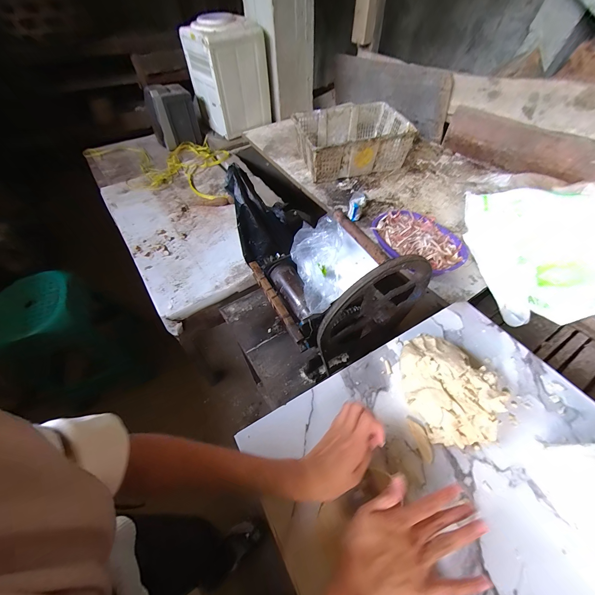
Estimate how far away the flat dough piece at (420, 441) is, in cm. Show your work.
Edge pixels: (410, 417), (430, 463)
Actual span ≈ 7.2 cm
Span in the image = √((430 - 410)² + (463 - 417)²) = 50 px
Focal length ≈ 270 px
Distance = focal length × actual span / span in the image = 270 × 7.2 / 50 = 38.9 cm
